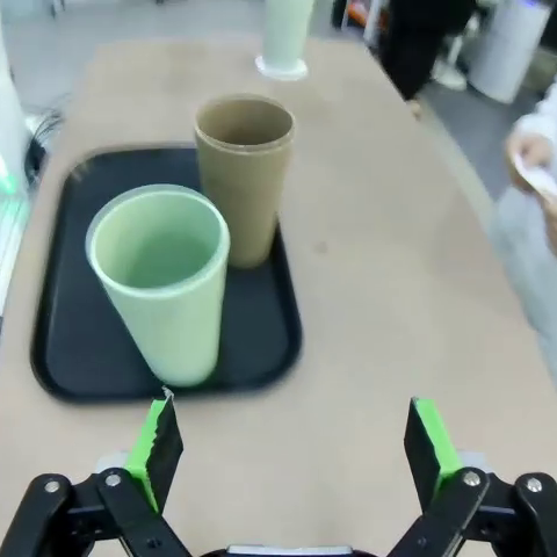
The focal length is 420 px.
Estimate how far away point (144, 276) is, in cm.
32.4
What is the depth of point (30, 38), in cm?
248.7
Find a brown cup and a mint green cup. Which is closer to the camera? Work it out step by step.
Brown cup: at (243, 130), depth ≈ 37.3 cm
Mint green cup: at (158, 240), depth ≈ 30.3 cm
Compare the depths: 30.3 < 37.3
Answer: mint green cup
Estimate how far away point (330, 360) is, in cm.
39.9
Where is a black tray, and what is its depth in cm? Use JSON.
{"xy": [86, 359], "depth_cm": 36.7}
